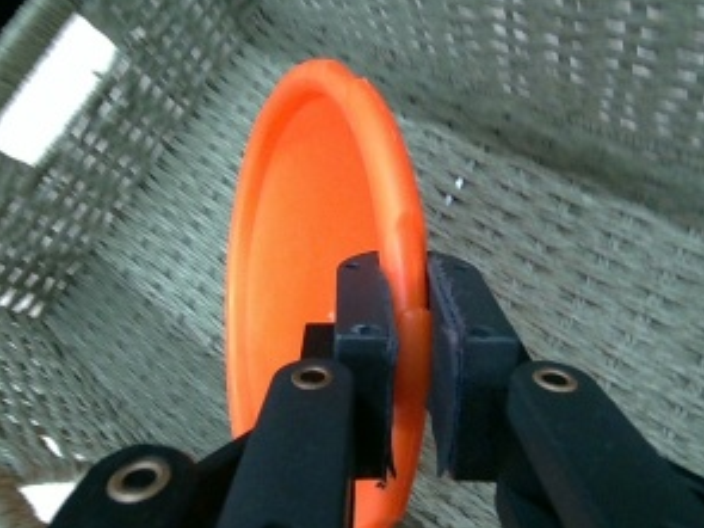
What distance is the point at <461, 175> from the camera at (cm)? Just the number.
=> 26.0
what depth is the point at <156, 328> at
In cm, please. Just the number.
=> 29.9
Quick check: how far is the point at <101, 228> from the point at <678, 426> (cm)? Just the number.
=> 32.5
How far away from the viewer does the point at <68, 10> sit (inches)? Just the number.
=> 9.9
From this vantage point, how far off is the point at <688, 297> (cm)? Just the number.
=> 21.0
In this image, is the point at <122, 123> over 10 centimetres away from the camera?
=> Yes
